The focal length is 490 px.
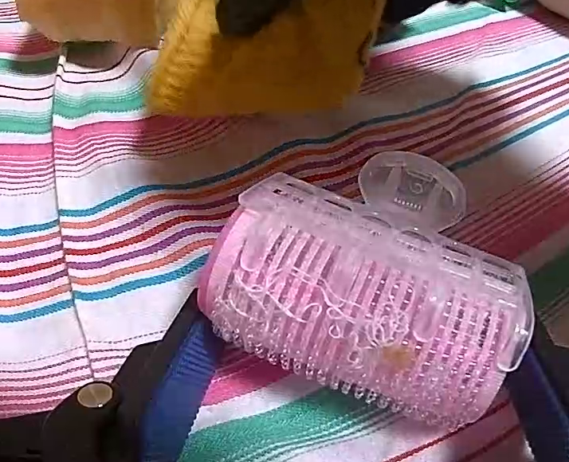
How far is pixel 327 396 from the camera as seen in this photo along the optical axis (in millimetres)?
113

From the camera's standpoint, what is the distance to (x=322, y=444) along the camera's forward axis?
0.348ft

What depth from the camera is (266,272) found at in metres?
0.100

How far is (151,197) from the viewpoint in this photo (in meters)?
0.153

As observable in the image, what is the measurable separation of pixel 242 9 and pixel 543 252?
0.117 metres

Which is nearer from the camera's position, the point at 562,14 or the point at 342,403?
the point at 342,403

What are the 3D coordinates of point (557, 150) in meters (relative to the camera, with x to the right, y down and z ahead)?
(0.103, -0.028, 0.163)

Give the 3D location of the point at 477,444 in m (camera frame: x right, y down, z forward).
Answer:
(0.044, 0.053, 0.103)

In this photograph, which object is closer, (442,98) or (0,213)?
(0,213)

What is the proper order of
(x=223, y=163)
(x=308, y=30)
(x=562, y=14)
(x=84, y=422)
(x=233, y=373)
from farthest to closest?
(x=562, y=14), (x=223, y=163), (x=308, y=30), (x=233, y=373), (x=84, y=422)

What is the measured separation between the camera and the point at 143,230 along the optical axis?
145 millimetres

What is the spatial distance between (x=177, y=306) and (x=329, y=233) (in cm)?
5.1

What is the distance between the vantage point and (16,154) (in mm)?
164

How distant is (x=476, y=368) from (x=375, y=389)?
0.068 feet

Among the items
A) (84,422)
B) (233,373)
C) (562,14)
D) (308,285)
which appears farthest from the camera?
(562,14)

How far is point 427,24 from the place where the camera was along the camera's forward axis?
21.8cm

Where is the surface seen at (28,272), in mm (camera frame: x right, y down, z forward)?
(-80, 15, 137)

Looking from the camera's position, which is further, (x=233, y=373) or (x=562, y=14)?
(x=562, y=14)

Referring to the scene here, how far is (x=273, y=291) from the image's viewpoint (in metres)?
0.099

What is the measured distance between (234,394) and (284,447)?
0.058 ft

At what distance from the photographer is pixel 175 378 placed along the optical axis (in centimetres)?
9.2

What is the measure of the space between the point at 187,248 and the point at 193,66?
0.180 feet

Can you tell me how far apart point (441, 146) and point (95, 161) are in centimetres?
12.2
